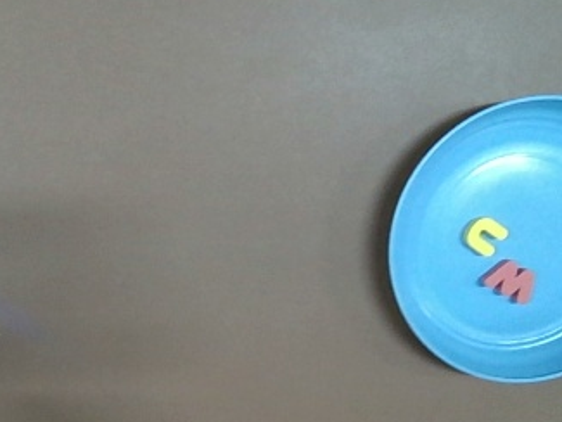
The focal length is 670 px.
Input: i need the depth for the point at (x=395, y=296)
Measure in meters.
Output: 0.47 meters.
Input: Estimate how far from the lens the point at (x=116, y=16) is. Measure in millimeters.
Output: 441 millimeters.
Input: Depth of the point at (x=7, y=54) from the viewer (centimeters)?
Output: 43 centimeters.
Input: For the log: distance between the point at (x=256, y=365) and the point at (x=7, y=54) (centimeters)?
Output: 28 centimeters.
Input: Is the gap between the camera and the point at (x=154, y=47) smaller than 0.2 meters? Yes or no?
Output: No.
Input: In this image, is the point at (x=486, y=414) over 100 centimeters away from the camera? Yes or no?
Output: No.
